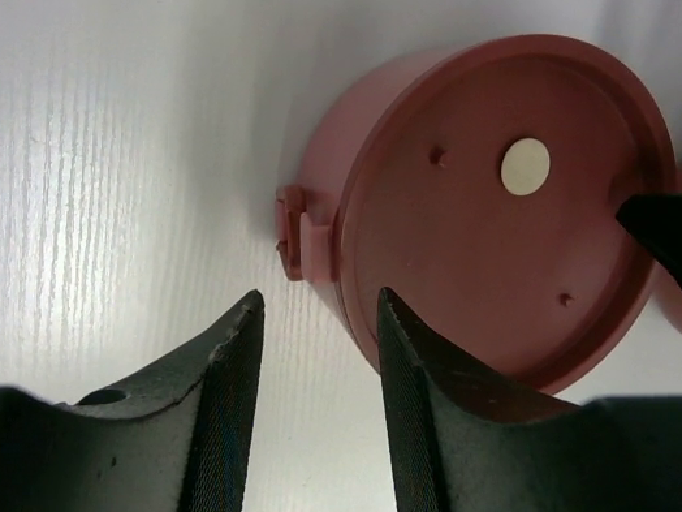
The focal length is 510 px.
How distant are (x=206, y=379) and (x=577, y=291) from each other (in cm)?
17.8

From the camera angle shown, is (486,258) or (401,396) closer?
(401,396)

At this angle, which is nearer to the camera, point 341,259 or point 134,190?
point 341,259

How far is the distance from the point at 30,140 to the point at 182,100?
2.36 inches

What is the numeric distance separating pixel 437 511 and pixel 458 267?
0.133 meters

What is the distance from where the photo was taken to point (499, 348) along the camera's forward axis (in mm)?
210

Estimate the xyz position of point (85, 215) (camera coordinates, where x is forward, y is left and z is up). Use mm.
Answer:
(203, 105, 16)

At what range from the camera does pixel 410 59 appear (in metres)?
0.214

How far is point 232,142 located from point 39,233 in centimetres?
8.6

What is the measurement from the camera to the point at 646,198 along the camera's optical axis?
188mm

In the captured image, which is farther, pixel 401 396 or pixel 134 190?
pixel 134 190

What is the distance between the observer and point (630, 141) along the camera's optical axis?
200mm

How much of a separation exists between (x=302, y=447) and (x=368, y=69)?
7.50 inches

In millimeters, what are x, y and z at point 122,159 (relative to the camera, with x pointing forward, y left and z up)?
(202, 88, 39)

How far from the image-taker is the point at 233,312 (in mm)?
120

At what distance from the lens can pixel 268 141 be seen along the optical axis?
21.8cm

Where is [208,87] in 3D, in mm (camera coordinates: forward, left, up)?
(204, 54, 69)

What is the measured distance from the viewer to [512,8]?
9.27 inches

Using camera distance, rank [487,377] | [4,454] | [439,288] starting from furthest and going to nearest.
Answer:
[439,288]
[487,377]
[4,454]

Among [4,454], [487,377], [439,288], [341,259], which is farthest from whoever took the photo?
[439,288]

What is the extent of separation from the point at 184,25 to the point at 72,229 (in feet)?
0.308

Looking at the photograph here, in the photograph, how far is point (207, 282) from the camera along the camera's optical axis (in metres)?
0.227

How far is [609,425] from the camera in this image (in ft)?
0.112
